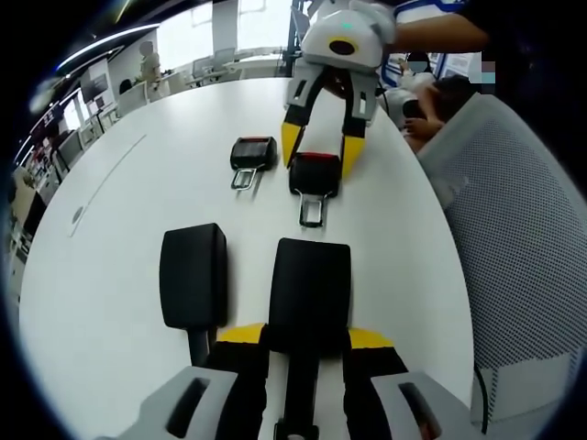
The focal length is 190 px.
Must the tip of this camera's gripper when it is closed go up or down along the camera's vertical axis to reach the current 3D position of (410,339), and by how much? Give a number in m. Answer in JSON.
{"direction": "down", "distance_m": 0.028}

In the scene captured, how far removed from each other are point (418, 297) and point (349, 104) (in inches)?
8.23

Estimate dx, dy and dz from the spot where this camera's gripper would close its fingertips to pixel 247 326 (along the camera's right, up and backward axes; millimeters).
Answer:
(-34, 6, 18)

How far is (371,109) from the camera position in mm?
169

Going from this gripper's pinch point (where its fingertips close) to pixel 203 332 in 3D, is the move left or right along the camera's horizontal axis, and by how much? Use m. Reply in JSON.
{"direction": "left", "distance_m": 0.071}

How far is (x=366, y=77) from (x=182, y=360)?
0.319 meters

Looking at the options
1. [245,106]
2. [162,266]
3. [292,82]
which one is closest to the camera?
[162,266]

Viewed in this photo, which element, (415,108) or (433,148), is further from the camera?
(415,108)

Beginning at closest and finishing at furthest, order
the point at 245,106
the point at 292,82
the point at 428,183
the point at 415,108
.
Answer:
the point at 292,82 < the point at 428,183 < the point at 245,106 < the point at 415,108

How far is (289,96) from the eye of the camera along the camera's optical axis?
0.176 metres

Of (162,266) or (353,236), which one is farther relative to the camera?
(353,236)

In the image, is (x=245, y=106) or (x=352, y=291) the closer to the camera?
(x=352, y=291)

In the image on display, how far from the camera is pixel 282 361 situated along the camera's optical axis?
11.4 cm

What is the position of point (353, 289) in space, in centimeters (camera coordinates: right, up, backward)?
(4.2, -4.4, -14.7)

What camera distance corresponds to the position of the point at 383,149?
265 millimetres

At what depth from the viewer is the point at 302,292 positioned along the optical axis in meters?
0.110

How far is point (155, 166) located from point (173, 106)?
364 millimetres

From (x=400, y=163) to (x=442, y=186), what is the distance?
7.7 cm

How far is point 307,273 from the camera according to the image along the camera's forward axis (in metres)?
0.119

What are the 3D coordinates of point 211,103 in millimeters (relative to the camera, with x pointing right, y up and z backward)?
(-228, 332, -372)

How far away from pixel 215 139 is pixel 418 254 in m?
0.316

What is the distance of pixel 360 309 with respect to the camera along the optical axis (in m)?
0.138

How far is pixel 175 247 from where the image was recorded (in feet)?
0.404

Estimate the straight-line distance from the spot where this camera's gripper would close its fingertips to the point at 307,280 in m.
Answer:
0.030

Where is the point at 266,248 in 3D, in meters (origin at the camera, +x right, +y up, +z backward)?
(-0.030, -0.013, -0.163)

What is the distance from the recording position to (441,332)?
0.123m

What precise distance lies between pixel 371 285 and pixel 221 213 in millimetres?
154
